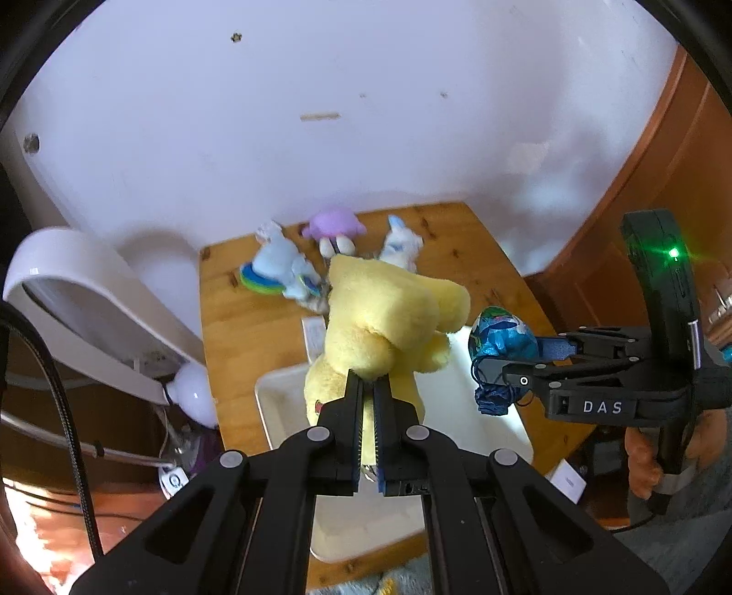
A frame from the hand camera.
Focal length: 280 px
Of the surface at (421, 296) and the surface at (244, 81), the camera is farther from the surface at (244, 81).
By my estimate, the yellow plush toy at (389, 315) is 10.3 centimeters from the camera.
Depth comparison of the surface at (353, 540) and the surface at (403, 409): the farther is the surface at (353, 540).
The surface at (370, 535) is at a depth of 27.4 centimeters.
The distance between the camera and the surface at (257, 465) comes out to 6.6 centimeters.
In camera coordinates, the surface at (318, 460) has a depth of 6.7 centimeters.
